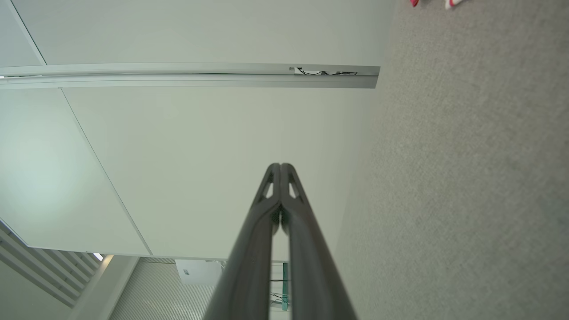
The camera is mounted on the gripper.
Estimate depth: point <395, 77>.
I'd say 0.282 meters.
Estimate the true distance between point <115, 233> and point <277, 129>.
1.038 meters
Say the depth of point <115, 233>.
I'd estimate 1.097 meters.
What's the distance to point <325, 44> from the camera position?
0.588 meters from the camera.
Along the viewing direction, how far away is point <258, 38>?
Point <258, 38> sits about 0.583 meters away.
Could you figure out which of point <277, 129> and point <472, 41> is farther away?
Point <277, 129>, by depth.
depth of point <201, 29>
Roughly 0.571 meters.
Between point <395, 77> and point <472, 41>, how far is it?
About 0.128 meters.
